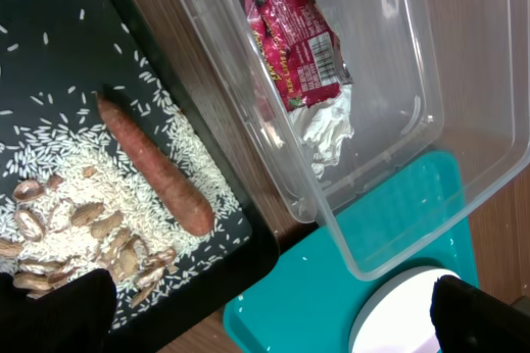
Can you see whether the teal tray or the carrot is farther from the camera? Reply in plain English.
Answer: The teal tray, by depth.
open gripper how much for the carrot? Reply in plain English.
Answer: Probably around 2.0 cm.
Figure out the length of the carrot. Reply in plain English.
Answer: It comes to about 11.9 cm.
